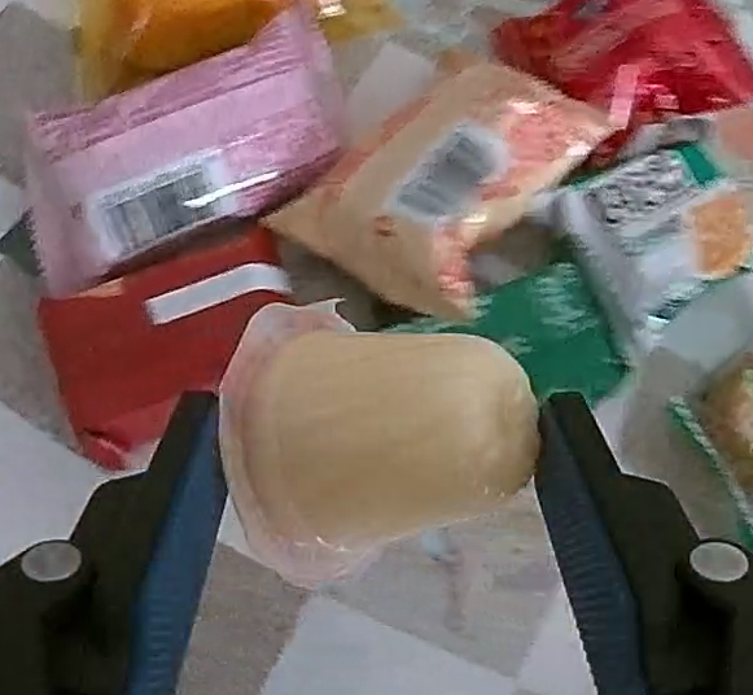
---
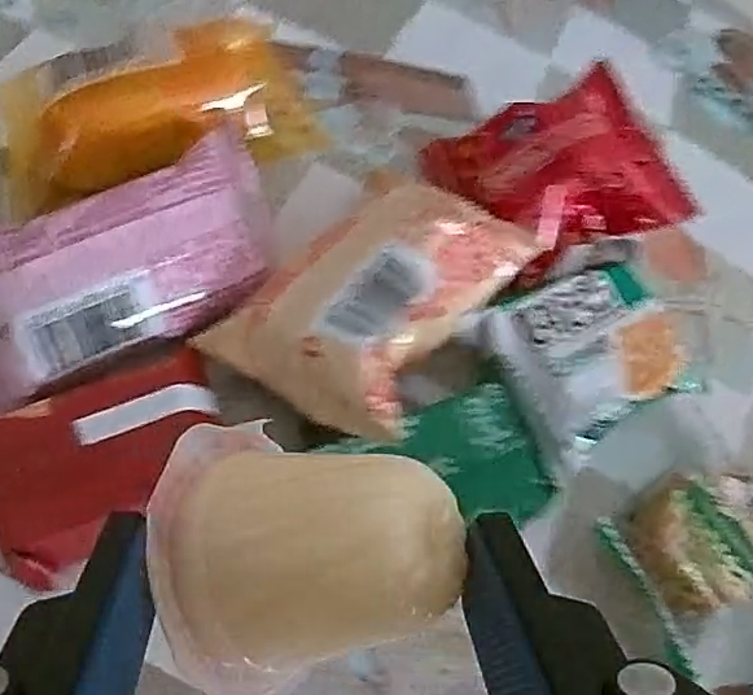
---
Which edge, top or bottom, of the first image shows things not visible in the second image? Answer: bottom
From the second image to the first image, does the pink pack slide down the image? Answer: no
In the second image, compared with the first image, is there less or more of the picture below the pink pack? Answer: less
